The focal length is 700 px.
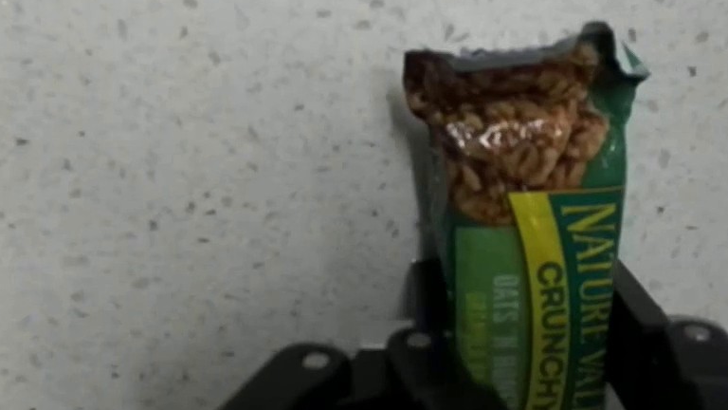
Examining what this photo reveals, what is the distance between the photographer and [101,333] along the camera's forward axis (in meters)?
0.179

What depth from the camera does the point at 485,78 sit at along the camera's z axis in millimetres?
134

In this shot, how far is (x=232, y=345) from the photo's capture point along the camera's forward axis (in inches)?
7.07

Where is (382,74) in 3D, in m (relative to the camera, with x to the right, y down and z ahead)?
(0.004, -0.030, 0.164)

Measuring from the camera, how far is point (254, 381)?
0.114m

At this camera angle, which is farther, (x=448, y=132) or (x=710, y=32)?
(x=710, y=32)

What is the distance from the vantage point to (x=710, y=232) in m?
0.174

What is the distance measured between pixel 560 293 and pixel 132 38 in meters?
0.110

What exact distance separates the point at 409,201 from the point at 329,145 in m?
0.024

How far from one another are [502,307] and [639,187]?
59 mm

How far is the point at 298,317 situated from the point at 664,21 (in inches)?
4.48

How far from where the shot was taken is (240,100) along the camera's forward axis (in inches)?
6.47

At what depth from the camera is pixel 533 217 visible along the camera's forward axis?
0.439 ft

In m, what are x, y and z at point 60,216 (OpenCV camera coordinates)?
(-0.073, 0.003, 0.171)

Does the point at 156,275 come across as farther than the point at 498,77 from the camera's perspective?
Yes

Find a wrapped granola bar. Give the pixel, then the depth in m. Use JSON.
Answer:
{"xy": [527, 209], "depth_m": 0.134}

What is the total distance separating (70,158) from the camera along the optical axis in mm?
168

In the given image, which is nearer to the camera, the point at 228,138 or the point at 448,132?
the point at 448,132
